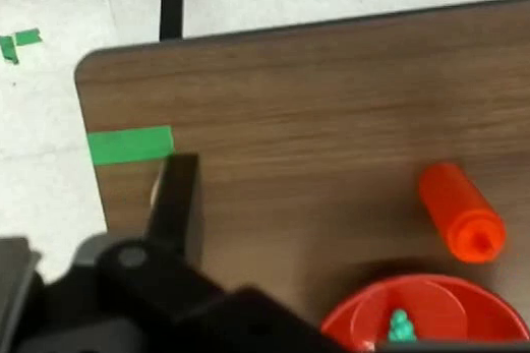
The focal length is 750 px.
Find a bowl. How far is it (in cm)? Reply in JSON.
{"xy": [483, 317], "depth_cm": 54.7}
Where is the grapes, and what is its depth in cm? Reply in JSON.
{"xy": [402, 326], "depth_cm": 56.3}
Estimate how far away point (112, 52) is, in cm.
51.6
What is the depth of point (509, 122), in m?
0.519
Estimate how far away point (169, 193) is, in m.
0.137
